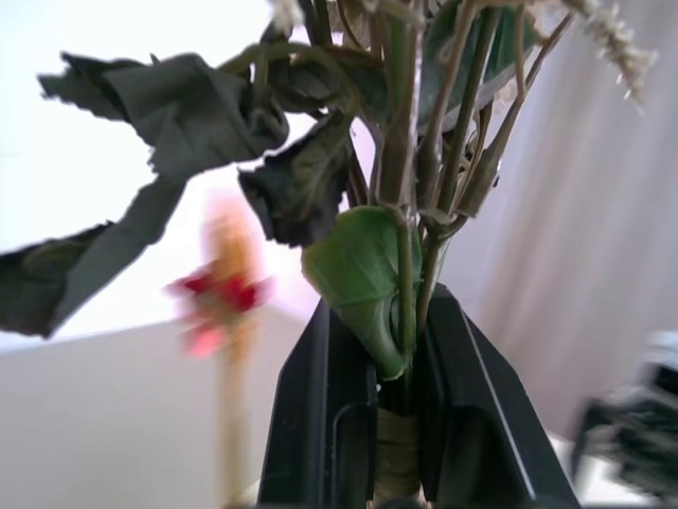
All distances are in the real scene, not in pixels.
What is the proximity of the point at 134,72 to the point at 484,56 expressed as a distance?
0.057 m

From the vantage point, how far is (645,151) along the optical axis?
80.2 cm

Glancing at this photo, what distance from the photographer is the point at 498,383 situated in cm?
6.3

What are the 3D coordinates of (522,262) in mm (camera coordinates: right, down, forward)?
(451, 13, 1013)

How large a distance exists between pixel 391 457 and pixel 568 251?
1009mm

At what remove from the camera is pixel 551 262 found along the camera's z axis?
968mm

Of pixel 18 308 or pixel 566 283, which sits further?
pixel 566 283

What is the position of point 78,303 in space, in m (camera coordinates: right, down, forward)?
(-0.048, 0.009, 0.077)

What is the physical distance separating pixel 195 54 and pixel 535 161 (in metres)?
0.991

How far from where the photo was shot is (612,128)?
2.698 ft

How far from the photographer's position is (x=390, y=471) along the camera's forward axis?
7.1 cm

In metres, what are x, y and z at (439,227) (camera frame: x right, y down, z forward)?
(0.017, -0.005, 0.069)

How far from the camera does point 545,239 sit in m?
0.961

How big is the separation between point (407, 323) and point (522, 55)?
5.0 cm

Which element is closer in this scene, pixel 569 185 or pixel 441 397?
pixel 441 397

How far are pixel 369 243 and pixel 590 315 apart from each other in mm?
1060

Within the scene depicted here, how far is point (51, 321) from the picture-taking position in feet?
0.249

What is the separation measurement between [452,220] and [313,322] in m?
0.030

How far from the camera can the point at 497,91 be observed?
7.4cm

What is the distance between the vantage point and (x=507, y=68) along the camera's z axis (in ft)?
0.228

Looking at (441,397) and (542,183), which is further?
(542,183)
